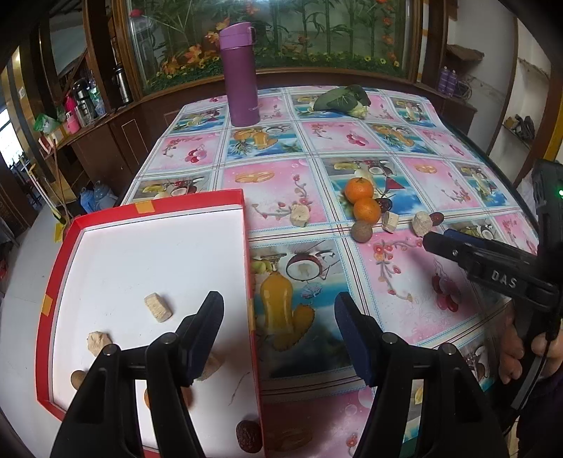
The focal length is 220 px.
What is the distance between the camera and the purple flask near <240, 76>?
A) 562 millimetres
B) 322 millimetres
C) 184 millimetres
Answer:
B)
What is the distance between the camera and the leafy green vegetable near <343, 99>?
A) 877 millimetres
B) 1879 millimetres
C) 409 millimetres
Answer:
C)
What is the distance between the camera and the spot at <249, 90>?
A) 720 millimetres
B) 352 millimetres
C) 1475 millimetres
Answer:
B)
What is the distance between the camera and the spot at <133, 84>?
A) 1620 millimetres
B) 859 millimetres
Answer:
B)
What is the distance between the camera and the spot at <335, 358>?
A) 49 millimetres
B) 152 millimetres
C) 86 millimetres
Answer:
B)
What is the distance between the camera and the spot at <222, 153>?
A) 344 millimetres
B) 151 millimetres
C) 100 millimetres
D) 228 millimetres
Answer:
A)
